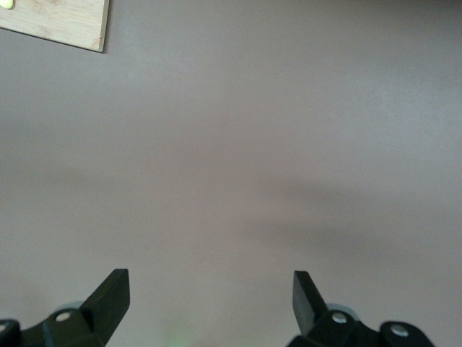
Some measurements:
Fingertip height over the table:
39.6 centimetres
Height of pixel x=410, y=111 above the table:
0.0 centimetres
